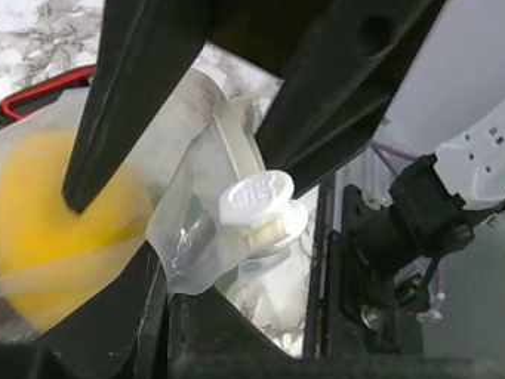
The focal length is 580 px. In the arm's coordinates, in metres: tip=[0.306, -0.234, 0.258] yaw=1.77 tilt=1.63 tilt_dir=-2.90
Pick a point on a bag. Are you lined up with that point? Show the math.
Bag: pixel (188, 221)
Where the gripper would land if lowered vertically: (170, 254)
Error right in the picture ~ 0.001 m
Error up in the picture ~ 0.007 m
Picture right, in the arm's axes = (cos(yaw), sin(yaw)) = (cos(1.77), sin(1.77)) = (-0.198, 0.980)
Picture up, in the arm's axes = (-sin(yaw), cos(yaw)) = (-0.980, -0.198)
Move = error right * picture right + error up * picture up = 0.001 * (-0.198, 0.980) + 0.007 * (-0.980, -0.198) = (-0.007, 0.000) m
New position = tip + move = (0.306, -0.234) + (-0.007, 0.000) = (0.299, -0.234) m
Length of the move = sqrt((-0.007)**2 + 0.000**2) = 0.007 m
Lined up (within 0.02 m)? 0.007 < 0.02, so yes
